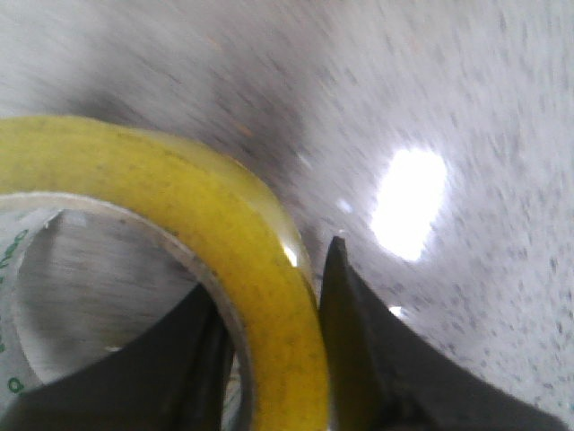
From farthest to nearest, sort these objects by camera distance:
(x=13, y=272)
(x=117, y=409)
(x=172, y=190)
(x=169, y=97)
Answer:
(x=169, y=97) > (x=13, y=272) > (x=172, y=190) > (x=117, y=409)

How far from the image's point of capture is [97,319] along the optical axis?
0.167 m

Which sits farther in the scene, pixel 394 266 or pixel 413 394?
pixel 394 266

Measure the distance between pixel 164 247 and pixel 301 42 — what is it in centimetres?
10.4

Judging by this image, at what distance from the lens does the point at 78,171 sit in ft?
0.272

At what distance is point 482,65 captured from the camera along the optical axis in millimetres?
156

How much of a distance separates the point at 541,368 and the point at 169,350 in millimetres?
144

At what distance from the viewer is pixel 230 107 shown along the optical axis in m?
0.165

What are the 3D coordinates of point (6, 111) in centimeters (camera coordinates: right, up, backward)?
(-11.0, 3.3, -17.3)

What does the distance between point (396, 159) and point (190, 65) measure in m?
0.084

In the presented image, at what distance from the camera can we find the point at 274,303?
9.0 cm

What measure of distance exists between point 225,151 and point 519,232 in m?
0.110

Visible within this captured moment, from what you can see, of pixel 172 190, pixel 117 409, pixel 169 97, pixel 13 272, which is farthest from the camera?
pixel 169 97

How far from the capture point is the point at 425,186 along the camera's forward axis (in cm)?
16.0

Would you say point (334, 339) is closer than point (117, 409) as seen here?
No

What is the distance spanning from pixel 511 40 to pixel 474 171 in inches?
1.84

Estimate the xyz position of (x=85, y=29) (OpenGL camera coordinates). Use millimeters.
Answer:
(-76, 63, -168)

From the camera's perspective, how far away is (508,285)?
159 mm

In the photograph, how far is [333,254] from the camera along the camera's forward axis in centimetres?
12.1

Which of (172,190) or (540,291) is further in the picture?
(540,291)

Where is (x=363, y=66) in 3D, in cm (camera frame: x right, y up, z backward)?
(2.7, 4.7, -16.0)

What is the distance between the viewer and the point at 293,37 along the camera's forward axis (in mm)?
161

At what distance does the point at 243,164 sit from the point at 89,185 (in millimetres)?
85
